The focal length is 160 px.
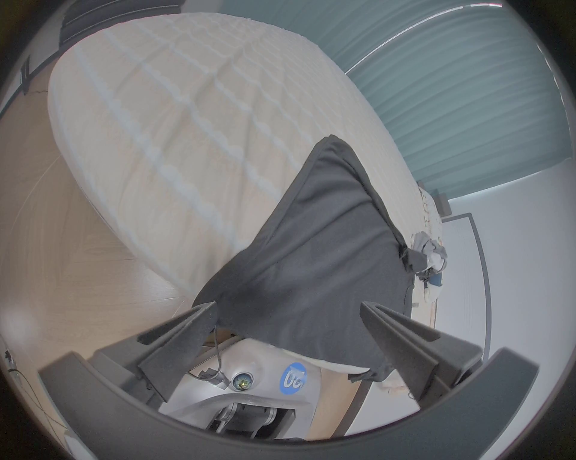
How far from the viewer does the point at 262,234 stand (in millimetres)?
174

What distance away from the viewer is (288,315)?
17.2cm

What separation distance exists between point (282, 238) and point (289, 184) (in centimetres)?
8.1

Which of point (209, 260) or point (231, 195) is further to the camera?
point (231, 195)

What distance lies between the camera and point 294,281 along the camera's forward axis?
183mm

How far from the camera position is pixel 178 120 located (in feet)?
0.450

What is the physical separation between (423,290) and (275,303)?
3.011 feet

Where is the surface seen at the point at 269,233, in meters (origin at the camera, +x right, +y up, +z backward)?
(-0.019, -0.004, -0.177)

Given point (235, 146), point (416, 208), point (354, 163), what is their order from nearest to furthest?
point (235, 146) < point (354, 163) < point (416, 208)

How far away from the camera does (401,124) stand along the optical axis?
3.508 ft

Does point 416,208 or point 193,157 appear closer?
point 193,157

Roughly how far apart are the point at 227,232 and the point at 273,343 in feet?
0.456

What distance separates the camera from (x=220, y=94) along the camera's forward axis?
0.178 metres

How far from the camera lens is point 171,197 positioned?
0.128m

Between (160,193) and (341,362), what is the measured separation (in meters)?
0.358

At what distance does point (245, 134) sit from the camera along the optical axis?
19.0 centimetres

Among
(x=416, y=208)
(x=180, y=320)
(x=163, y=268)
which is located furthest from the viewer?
(x=416, y=208)

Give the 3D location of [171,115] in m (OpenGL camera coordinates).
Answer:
(-0.137, 0.137, -0.132)

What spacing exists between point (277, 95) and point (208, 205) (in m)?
0.269

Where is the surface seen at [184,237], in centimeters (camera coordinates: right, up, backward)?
(-9.7, -0.7, -13.2)

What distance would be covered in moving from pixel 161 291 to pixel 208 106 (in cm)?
54.1

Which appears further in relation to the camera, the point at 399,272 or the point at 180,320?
the point at 399,272

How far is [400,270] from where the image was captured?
0.415 meters
